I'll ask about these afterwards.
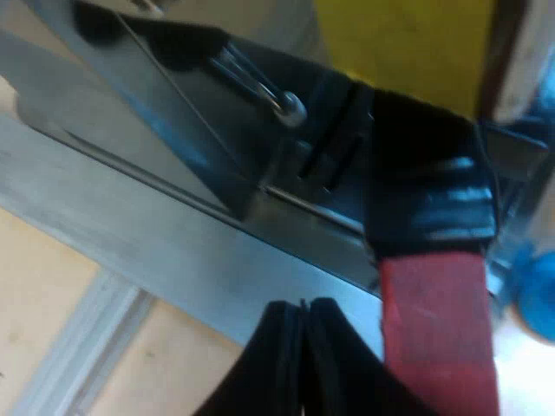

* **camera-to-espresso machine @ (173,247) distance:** 278 millimeters
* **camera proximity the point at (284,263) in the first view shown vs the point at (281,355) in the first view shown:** the point at (281,355) in the first view shown
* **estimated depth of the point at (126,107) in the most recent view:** 186 millimeters
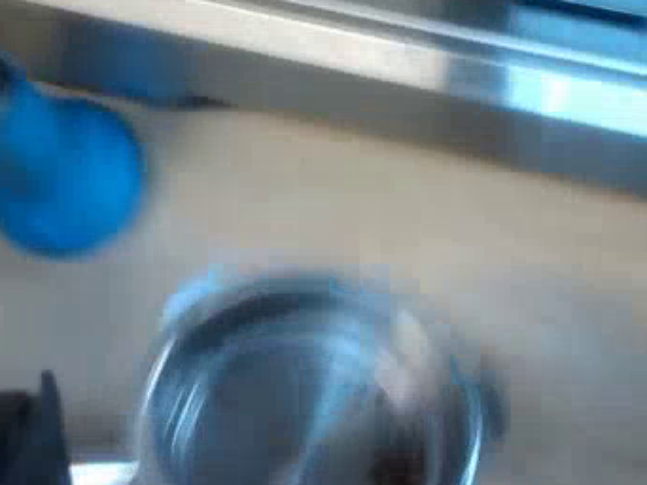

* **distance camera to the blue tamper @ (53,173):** 323 millimeters
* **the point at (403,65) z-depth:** 302 millimeters
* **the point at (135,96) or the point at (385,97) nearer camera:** the point at (385,97)
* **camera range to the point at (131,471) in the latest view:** 335 millimeters
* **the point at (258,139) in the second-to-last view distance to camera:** 250 millimeters
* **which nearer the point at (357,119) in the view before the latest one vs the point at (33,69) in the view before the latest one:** the point at (33,69) in the view before the latest one
